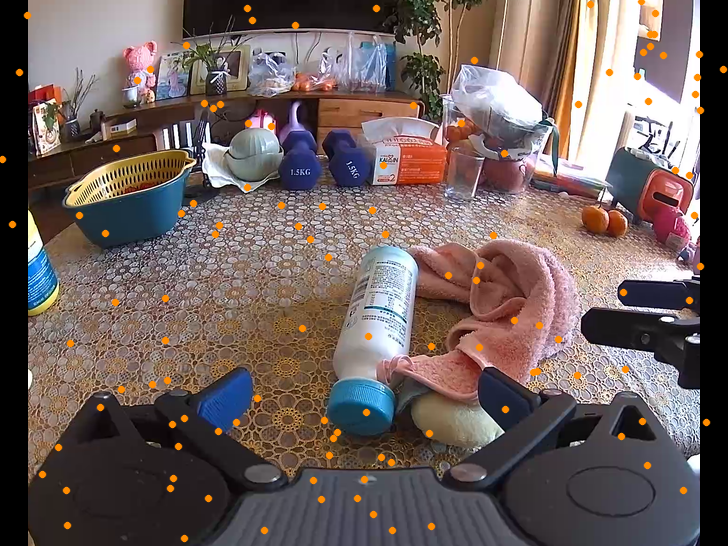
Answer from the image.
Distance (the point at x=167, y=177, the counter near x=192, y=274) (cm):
21.9
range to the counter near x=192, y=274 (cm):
32.7
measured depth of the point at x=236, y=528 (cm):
4.1
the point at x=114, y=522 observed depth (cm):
3.4
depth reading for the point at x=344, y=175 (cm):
51.5
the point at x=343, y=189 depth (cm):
52.3
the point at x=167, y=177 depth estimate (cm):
44.5
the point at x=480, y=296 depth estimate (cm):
28.1
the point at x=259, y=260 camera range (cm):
35.7
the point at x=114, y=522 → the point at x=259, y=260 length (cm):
33.4
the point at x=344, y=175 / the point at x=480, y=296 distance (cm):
31.4
